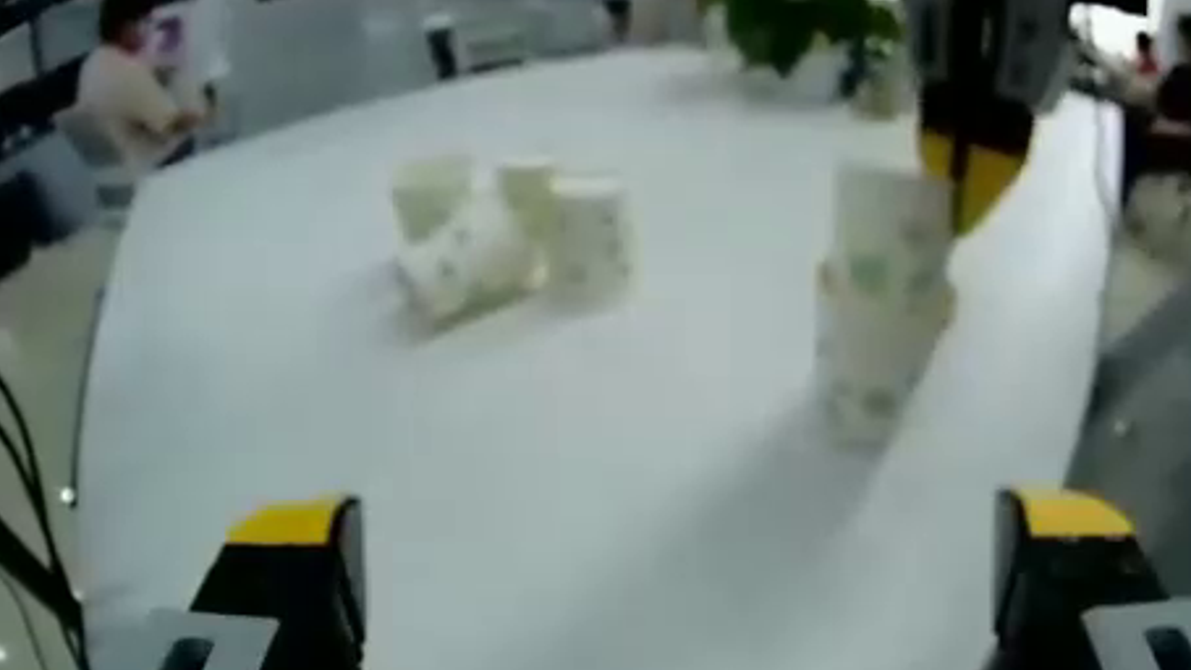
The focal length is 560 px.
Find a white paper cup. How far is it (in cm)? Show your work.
Pixel: (472, 268)
Edge pixels: (442, 229), (493, 306)
Apparent span = √((493 - 442)² + (306 - 229)²) = 92 px
Actual span ≈ 6.4 cm
Depth = focal length · actual span / apparent span = 560 · 6.4 / 92 = 39.0 cm
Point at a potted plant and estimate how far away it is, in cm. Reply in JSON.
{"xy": [802, 24], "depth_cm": 82.4}
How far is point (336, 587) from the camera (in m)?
0.07
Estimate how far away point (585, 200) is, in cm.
35.6
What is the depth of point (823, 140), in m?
0.75
